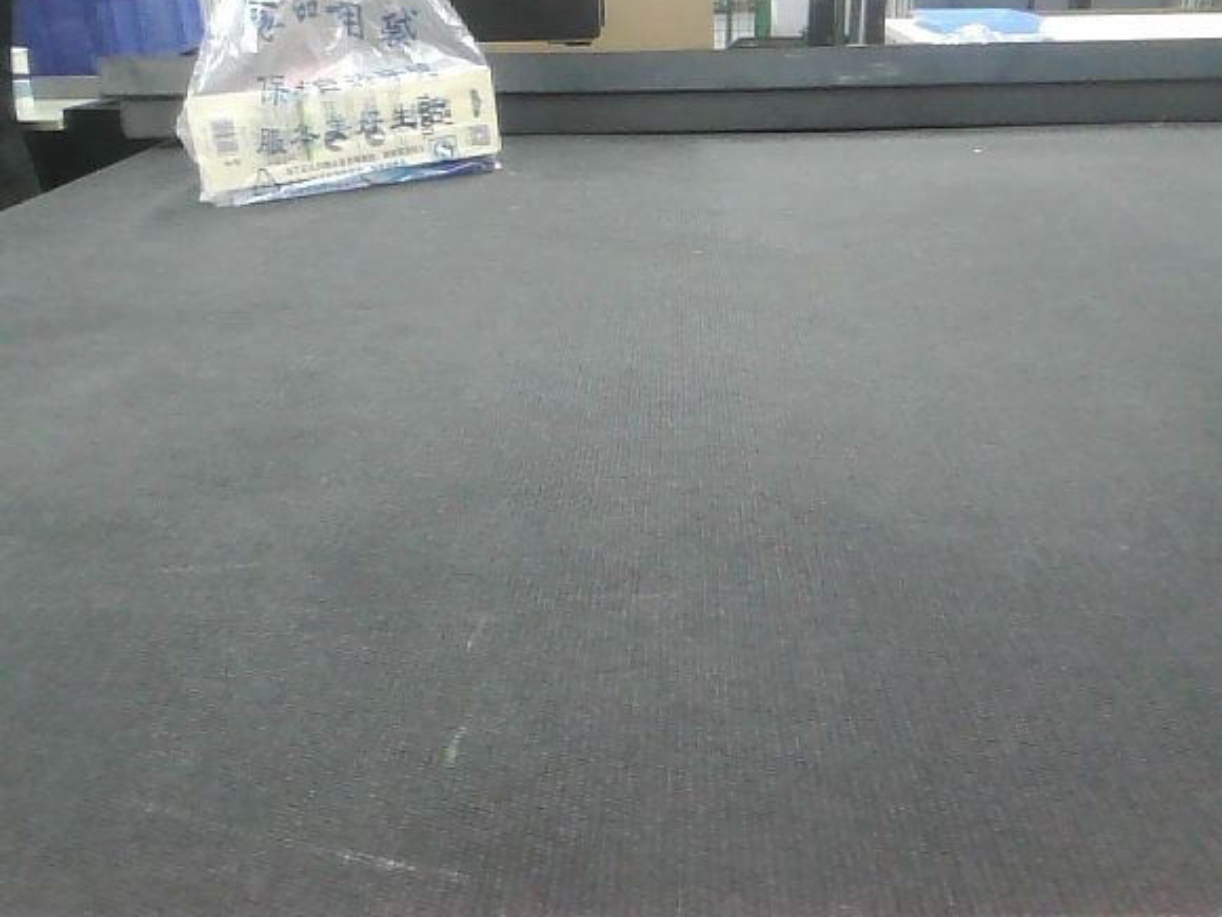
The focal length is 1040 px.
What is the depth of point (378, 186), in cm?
84.7
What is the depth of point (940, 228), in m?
0.705
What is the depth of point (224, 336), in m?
0.545
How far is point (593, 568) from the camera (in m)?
0.340
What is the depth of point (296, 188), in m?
0.822
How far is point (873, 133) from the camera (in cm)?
101.3
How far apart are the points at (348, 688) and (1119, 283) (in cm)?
48.8
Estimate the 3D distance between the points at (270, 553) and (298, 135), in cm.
55.9
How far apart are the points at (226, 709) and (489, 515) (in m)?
0.115
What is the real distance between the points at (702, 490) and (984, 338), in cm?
21.1
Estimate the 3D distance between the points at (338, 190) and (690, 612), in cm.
63.5
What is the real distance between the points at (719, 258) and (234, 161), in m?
0.405
